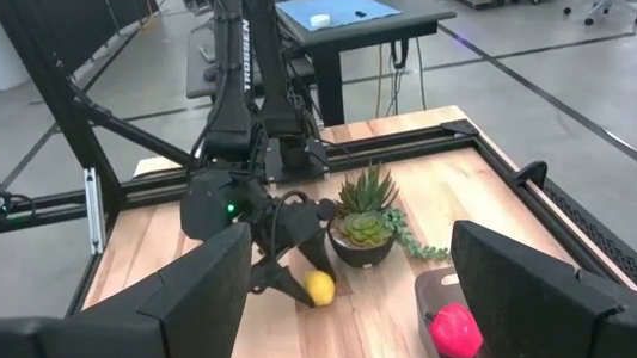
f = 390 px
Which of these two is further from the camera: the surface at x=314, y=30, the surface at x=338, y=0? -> surface at x=338, y=0
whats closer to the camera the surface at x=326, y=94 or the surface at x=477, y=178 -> surface at x=477, y=178
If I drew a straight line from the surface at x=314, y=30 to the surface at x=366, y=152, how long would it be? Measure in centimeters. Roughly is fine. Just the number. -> 45
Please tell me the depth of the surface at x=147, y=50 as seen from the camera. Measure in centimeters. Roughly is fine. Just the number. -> 441
